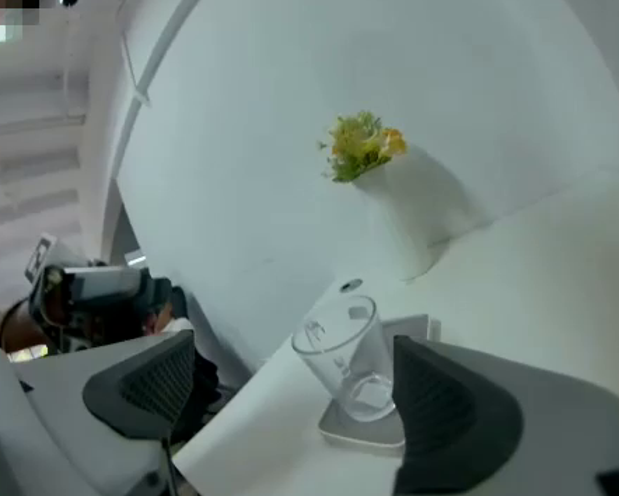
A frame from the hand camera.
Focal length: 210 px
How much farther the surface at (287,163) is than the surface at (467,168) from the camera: eight inches.
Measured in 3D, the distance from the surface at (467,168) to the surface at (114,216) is one hundred twenty-one inches.
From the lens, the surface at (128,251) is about one hundred forty-three inches away.
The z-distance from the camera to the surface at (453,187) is seventeen inches.
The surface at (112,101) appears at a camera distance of thirty-eight inches.
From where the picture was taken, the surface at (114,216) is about seventy-five inches away.
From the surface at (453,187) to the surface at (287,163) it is eighteen inches.
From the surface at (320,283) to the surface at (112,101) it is seventy-six inches.
